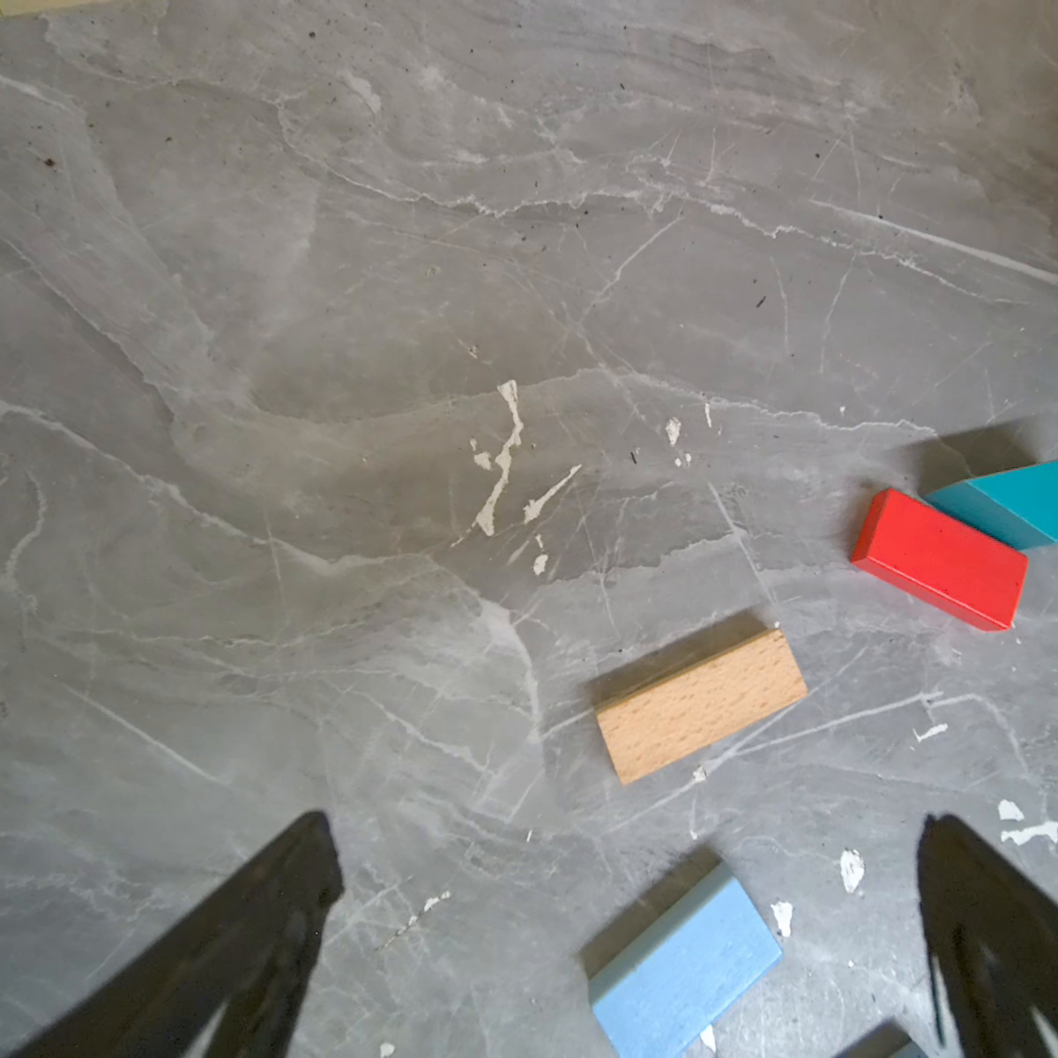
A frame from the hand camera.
How long is the red rectangular block near column 927, row 553, as best you can tell?
=> It's 63 millimetres long.
Before the grasp: does the red rectangular block near column 927, row 553 fit within a 60 millimetres grip aperture? Yes or no?
=> Yes
Looking at this photo, is the light-blue block near column 704, row 953 or the red rectangular block near column 927, row 553 farther from where the picture was taken?
=> The red rectangular block is further.
